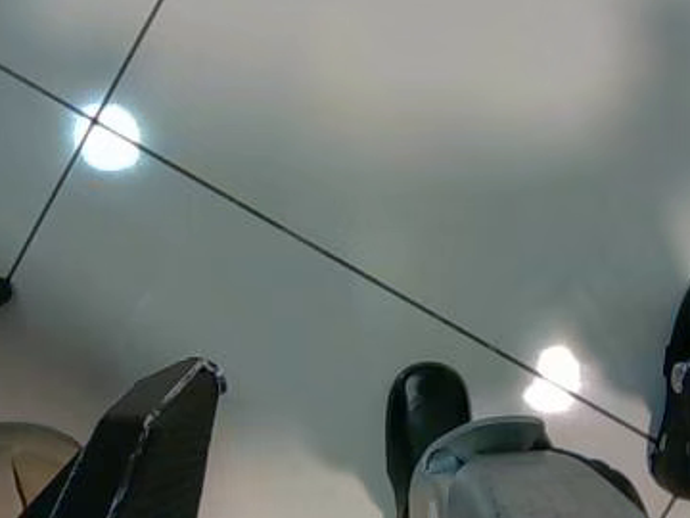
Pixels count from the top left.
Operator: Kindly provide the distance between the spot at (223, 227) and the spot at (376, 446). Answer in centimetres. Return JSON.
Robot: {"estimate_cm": 21.3}
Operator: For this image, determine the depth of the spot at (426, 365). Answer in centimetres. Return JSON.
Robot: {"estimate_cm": 62.5}
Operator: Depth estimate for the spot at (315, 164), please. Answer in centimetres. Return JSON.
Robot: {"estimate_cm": 62.2}
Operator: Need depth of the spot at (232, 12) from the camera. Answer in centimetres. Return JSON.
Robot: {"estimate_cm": 61.4}
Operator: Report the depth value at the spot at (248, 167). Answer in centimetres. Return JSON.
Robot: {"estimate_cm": 62.5}
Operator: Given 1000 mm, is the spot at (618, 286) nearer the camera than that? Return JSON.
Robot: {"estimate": true}
